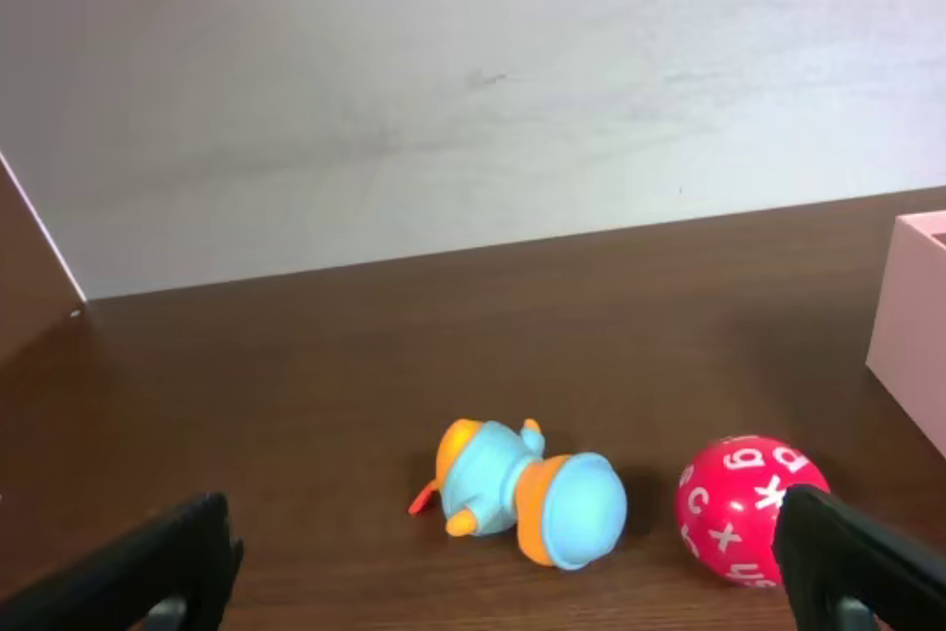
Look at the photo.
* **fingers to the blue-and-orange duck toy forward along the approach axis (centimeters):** 12.1
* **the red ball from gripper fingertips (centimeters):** 17.6
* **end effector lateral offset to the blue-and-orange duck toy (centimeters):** right 2.0
